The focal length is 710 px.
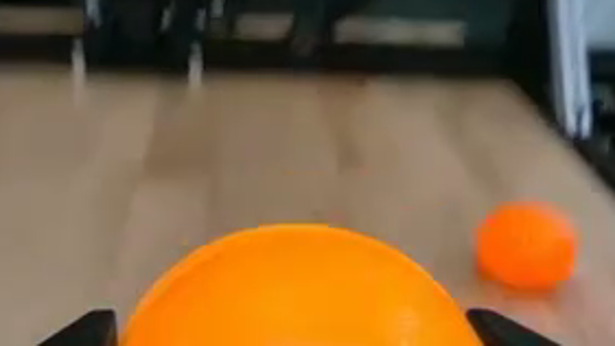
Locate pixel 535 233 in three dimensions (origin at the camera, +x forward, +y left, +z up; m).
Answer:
(0.394, -0.121, -0.033)

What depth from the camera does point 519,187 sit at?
1.712ft

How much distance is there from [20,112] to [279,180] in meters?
0.231

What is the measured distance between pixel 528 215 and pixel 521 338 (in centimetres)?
32.1

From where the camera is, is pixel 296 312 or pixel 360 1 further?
pixel 360 1

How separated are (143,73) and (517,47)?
0.356 m

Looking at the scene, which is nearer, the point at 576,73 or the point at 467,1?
the point at 576,73

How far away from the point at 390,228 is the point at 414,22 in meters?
0.334

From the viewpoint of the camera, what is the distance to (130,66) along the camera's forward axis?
665mm

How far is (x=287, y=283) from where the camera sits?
7.9 centimetres

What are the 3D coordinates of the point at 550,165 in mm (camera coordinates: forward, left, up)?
(561, -182, 5)

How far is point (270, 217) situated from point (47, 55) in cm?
34.6

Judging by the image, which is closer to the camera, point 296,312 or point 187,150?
point 296,312

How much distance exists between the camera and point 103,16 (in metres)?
0.675

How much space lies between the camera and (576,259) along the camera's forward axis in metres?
0.440

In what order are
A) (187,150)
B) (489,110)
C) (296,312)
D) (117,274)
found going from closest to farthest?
(296,312) → (117,274) → (187,150) → (489,110)

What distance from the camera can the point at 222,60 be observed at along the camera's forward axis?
0.679 m

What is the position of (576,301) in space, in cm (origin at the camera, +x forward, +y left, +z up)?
(40.2, -14.6, -7.1)

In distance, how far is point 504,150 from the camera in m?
0.579

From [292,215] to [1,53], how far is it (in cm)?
38.1

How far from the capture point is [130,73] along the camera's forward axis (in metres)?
0.662

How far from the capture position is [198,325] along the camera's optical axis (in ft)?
0.256

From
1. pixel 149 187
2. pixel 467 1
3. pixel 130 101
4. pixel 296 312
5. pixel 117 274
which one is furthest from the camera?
pixel 467 1
